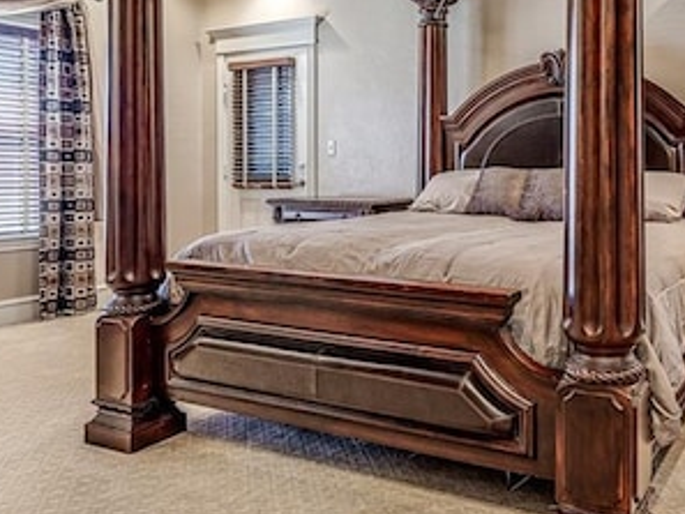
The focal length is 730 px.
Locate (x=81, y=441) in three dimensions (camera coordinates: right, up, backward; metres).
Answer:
(-0.98, -0.70, -3.18)

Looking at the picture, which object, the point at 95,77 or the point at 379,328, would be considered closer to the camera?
the point at 379,328

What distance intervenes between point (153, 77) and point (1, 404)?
1749mm

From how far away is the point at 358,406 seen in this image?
8.34ft

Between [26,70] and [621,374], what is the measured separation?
5001 mm

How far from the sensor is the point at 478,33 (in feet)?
16.1

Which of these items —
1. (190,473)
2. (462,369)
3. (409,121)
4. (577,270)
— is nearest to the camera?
(577,270)

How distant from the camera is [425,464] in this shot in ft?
8.86

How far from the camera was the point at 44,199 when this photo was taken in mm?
5499

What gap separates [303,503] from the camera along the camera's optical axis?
248 cm

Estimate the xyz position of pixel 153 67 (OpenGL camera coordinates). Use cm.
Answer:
(-72, 75, -296)

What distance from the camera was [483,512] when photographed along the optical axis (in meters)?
2.32

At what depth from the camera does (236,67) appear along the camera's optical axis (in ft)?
21.1

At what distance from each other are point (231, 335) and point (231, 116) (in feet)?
13.1

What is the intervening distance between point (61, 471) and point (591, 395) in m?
1.94

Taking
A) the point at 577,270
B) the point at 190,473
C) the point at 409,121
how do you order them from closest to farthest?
the point at 577,270, the point at 190,473, the point at 409,121

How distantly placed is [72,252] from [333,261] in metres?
3.52

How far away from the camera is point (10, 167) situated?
5.58 metres

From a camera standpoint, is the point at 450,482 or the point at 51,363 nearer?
the point at 450,482

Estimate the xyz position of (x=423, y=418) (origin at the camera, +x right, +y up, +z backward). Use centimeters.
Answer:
(27, -51, -238)

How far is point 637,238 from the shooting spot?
1811mm

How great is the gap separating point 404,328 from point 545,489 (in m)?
0.73

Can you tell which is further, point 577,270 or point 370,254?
point 370,254
